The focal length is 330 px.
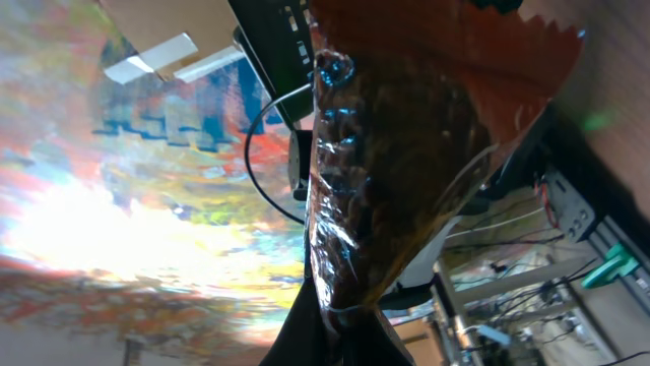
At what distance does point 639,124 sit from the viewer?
10.08 inches

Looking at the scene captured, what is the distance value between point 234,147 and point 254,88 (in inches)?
9.22

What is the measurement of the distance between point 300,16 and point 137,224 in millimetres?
1229

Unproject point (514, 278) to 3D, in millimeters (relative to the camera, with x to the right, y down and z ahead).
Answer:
(879, 442, 1495)

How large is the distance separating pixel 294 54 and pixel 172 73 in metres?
0.63

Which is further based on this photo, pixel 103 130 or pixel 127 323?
pixel 127 323

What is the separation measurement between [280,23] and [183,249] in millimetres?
1397

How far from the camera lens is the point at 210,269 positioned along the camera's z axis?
1.69m

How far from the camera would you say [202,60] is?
807mm

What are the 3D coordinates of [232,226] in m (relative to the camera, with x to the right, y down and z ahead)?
(-0.386, 0.192, 1.414)

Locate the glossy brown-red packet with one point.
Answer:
[406,153]

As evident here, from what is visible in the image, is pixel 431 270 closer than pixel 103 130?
Yes

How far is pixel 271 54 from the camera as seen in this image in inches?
12.13

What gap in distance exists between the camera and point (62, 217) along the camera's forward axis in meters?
1.15

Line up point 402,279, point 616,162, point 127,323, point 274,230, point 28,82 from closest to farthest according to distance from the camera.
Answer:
1. point 616,162
2. point 402,279
3. point 28,82
4. point 274,230
5. point 127,323

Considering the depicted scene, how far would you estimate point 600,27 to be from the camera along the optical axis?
260mm

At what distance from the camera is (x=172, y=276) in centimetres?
165.2

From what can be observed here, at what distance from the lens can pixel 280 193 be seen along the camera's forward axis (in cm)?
129.4
